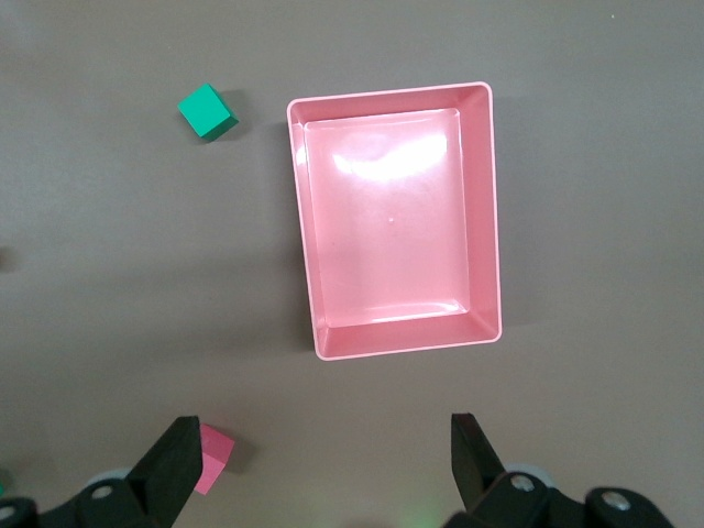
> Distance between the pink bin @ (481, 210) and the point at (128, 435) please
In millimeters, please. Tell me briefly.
About 630 millimeters.
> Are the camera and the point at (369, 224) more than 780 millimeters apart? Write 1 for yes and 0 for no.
0
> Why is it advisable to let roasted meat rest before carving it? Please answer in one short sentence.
Resting helps the meat retain its juices when it is carved.
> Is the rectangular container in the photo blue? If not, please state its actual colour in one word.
Pink
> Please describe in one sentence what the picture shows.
The picture shows an overhead view of an empty pink rectangular container on a grey surface, with a green block, a pink block and two black gripper fingers nearby.
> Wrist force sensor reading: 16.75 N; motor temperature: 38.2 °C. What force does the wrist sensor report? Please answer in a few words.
16.75 N
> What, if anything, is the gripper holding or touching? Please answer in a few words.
Possibly touching a block; not clearly gripping it.
